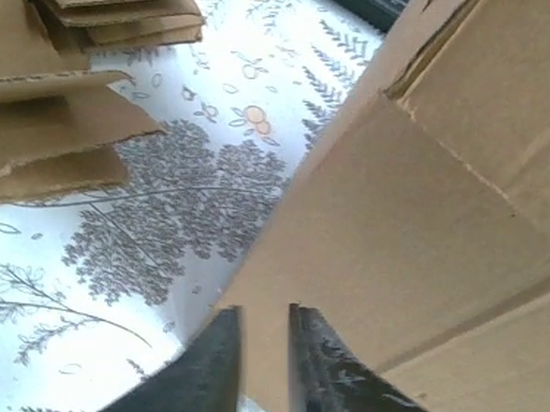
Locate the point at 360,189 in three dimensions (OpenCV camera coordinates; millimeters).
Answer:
(23, -4, 168)

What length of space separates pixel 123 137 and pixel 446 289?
117mm

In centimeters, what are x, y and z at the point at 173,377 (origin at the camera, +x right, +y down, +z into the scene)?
(-1.5, 2.6, 9.4)

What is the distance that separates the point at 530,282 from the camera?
161 mm

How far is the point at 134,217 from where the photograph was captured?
0.889 feet

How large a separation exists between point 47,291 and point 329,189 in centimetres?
12.9

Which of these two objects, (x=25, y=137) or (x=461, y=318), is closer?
(x=461, y=318)

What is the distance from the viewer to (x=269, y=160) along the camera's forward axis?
31.9 cm

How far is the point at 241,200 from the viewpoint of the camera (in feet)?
0.992

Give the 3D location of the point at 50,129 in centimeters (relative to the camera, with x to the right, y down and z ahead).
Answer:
(-7.5, -2.5, 21.3)

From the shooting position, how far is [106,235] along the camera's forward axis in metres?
0.262

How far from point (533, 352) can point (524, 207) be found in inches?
1.85

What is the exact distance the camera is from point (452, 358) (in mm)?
189

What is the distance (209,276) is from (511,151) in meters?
0.164

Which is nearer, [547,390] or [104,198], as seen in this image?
[547,390]

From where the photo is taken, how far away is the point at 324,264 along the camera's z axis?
19.1 cm

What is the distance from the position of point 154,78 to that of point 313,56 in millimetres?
100

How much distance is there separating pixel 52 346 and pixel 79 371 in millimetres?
14

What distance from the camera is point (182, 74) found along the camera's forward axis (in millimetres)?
307

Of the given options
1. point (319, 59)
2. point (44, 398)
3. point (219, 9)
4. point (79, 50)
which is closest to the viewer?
point (44, 398)

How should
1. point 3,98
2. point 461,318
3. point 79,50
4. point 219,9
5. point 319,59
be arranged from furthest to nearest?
point 319,59 > point 219,9 > point 79,50 > point 3,98 > point 461,318

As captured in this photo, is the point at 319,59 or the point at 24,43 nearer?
the point at 24,43

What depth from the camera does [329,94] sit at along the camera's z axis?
35.5 cm
